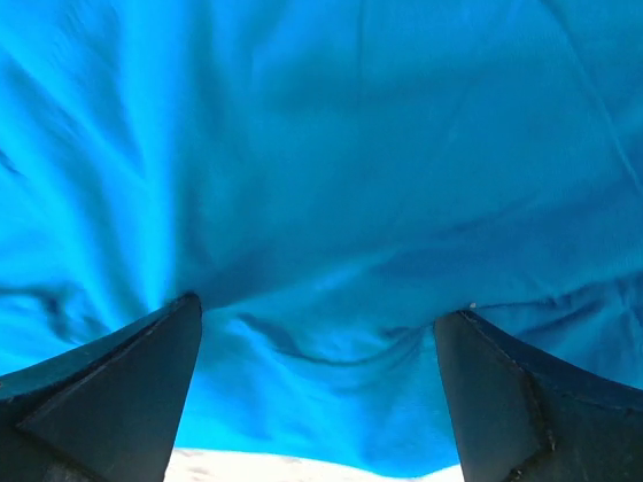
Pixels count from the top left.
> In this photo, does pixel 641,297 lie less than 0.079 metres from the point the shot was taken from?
No
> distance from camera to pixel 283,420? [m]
0.185 metres
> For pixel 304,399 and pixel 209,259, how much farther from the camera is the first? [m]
0.028 metres
